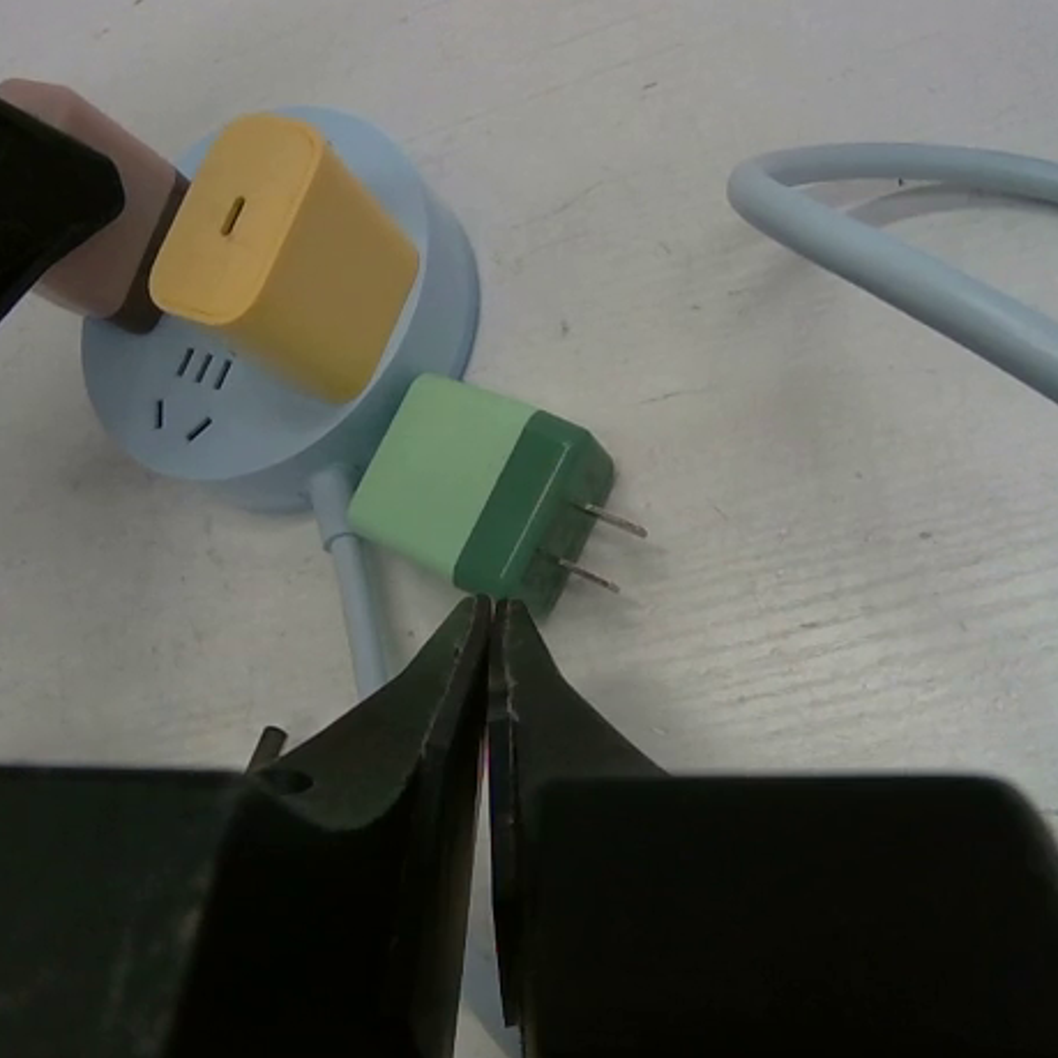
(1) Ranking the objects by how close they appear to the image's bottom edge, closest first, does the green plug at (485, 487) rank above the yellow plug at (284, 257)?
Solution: Yes.
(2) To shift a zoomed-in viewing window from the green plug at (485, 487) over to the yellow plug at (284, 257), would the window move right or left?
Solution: Left.
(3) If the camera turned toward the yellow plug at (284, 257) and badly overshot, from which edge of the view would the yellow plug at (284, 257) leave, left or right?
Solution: Right.
